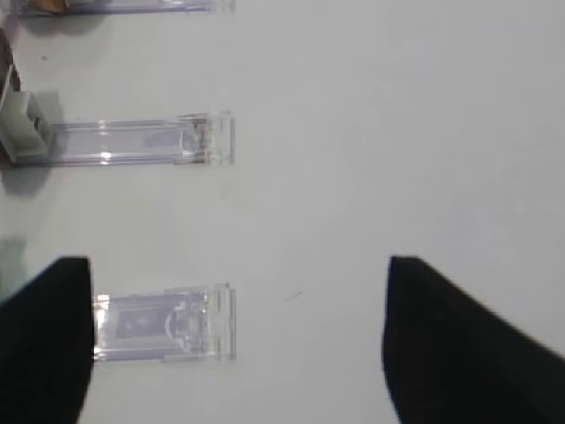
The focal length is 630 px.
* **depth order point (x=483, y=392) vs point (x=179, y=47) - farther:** Point (x=179, y=47).
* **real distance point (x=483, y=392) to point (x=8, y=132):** 0.358 metres.
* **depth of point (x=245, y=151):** 0.405 metres.
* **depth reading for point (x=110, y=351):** 0.333 metres.
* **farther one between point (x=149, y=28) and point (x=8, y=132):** Point (x=149, y=28).
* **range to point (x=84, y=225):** 0.375 metres.
